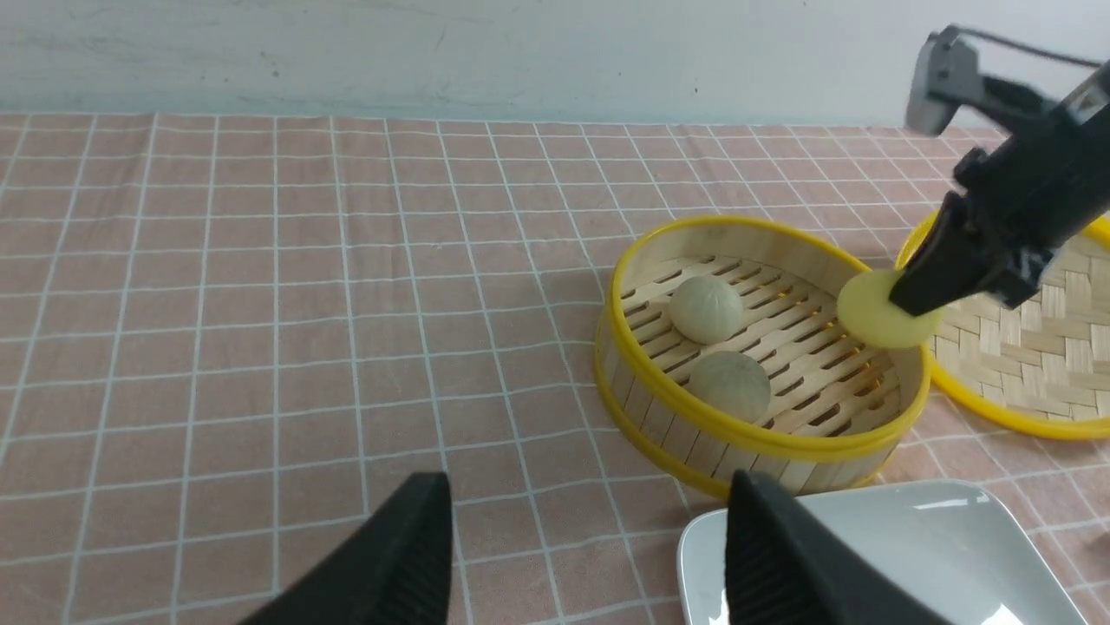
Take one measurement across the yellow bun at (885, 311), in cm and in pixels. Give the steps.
Real span ≈ 6.0 cm
Endpoints: (849, 280), (921, 342)
Apparent span = √((921 - 849)² + (342 - 280)²) = 95 px
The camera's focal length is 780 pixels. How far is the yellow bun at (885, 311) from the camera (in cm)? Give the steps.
Distance = focal length · real span / apparent span = 780 · 6.0 / 95 = 49.3 cm
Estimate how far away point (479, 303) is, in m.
0.59
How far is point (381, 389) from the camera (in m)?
0.52
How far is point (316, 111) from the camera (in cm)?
73.7
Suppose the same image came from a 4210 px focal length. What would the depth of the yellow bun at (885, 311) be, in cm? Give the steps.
Distance = focal length · real span / apparent span = 4210 · 6.0 / 95 = 265.9 cm
